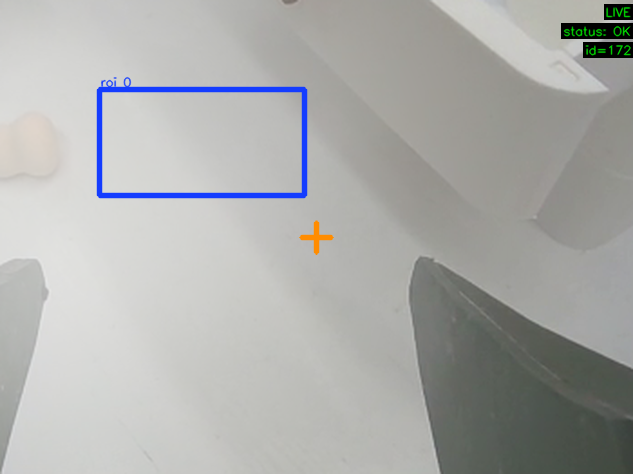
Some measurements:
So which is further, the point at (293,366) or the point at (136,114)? the point at (136,114)
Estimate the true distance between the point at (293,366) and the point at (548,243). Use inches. approx. 6.9 inches
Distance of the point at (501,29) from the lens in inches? approx. 8.8 inches
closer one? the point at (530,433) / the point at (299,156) the point at (530,433)
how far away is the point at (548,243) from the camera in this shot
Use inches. approx. 17.5 inches
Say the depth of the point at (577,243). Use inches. approx. 17.4 inches
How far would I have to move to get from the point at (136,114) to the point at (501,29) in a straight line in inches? approx. 12.0 inches
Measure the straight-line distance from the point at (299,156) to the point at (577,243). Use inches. approx. 7.0 inches
